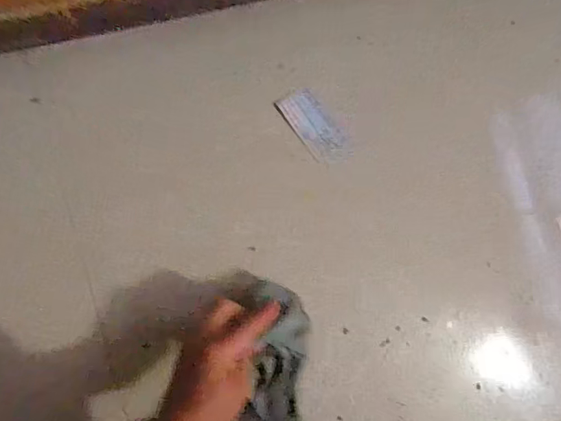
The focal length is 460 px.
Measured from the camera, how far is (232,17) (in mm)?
536

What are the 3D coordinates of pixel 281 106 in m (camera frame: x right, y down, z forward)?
(0.001, -0.129, 0.569)

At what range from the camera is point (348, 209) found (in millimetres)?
583

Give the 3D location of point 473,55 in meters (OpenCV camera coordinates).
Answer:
(0.265, -0.213, 0.629)

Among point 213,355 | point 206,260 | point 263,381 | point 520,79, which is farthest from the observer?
point 520,79

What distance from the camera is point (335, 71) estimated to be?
0.590 m

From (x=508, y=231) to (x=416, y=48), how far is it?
0.274m

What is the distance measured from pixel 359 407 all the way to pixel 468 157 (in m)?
0.356

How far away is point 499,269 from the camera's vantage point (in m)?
0.607

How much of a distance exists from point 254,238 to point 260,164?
0.300 feet

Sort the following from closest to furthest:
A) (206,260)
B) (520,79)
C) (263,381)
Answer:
(263,381) → (206,260) → (520,79)

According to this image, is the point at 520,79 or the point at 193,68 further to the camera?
the point at 520,79

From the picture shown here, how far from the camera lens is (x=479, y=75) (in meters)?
0.635

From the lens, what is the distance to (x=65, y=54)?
516mm

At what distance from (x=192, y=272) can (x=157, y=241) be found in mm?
56

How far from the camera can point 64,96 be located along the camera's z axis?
20.60 inches

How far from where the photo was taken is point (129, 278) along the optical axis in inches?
21.22

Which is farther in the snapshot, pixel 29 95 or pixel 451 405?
pixel 451 405

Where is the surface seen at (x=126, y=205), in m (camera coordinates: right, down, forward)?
(-0.182, -0.006, 0.542)

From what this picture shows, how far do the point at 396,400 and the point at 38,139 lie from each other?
530 millimetres

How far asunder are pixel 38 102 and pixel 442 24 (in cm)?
51.4

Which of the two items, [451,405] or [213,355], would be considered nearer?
[213,355]

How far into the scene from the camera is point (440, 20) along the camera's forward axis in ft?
1.995
